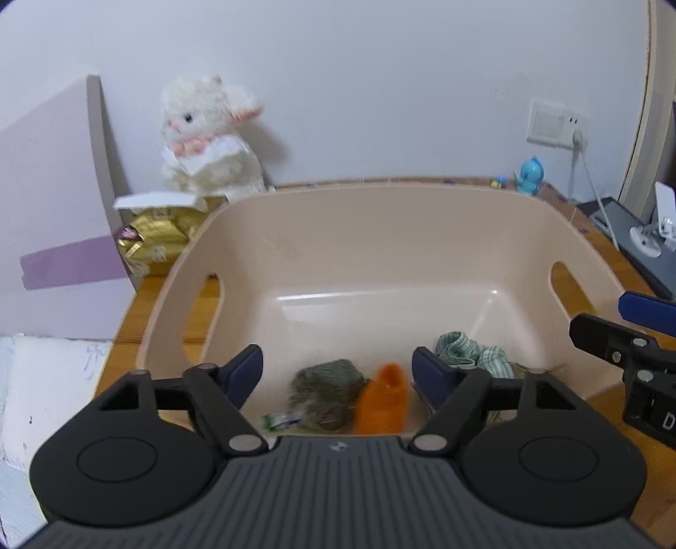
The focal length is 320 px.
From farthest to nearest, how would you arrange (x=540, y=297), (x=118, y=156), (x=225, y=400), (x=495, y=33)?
(x=118, y=156), (x=495, y=33), (x=540, y=297), (x=225, y=400)

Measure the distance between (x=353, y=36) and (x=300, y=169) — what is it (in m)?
0.252

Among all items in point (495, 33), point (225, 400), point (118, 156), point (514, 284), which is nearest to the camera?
point (225, 400)

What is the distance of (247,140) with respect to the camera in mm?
485

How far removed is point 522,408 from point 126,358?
0.346m

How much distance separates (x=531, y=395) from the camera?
7.2cm

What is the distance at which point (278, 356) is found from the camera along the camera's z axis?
275 millimetres

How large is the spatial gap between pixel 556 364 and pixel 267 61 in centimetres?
53.5

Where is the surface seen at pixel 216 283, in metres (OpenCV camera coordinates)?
(-0.146, 0.010, 0.353)

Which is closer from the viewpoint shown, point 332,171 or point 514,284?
point 514,284

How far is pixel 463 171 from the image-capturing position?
0.551 m

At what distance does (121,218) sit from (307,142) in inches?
14.85

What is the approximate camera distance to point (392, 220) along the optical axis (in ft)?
0.912

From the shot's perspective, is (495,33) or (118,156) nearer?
(495,33)

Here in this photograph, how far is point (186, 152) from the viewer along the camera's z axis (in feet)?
1.221

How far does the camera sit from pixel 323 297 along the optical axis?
32.3cm

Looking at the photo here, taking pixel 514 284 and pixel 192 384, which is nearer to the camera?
pixel 192 384

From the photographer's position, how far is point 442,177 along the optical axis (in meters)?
0.556

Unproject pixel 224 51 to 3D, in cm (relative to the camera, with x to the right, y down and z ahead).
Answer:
(-17.9, -34.7, 37.5)

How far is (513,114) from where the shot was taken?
1.550 feet

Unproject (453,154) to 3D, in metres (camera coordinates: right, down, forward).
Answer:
(0.211, -0.223, 0.527)

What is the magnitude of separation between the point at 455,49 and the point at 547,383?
53.1 centimetres

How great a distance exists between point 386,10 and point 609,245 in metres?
0.525
